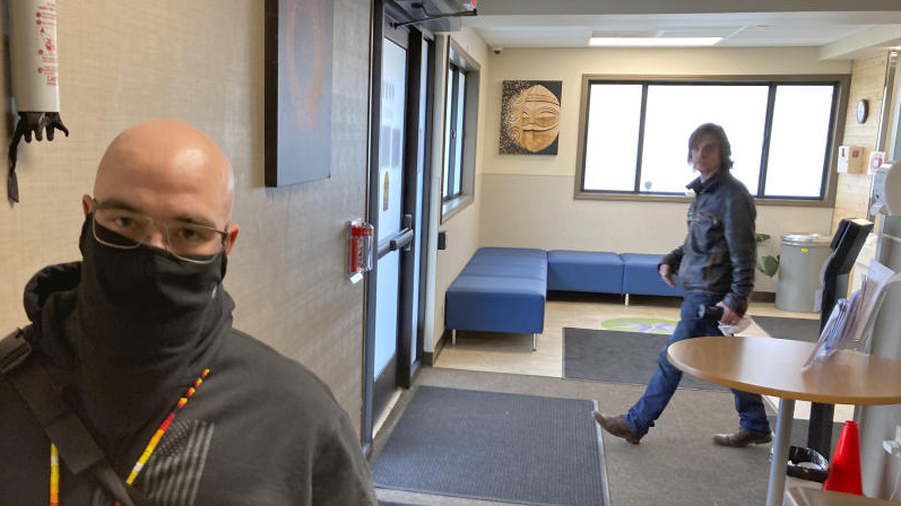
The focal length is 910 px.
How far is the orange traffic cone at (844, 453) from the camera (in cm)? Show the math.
Edges: (854, 420), (842, 493)
Physical size ≈ 26.3 cm
Size in pixels = √((854 - 842)² + (493 - 420)²) = 74 px
Depth = focal length × physical size / size in pixels = 910 × 26.3 / 74 = 323.4 cm
